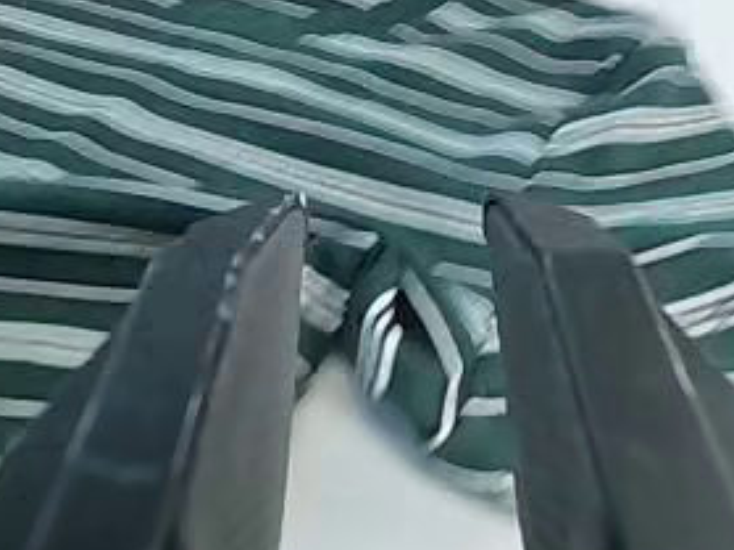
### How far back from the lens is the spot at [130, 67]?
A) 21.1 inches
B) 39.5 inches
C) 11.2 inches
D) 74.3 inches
C

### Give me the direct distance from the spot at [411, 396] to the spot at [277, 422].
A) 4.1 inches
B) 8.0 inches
A

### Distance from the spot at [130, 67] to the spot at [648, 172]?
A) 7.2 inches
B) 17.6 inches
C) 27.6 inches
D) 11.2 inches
A

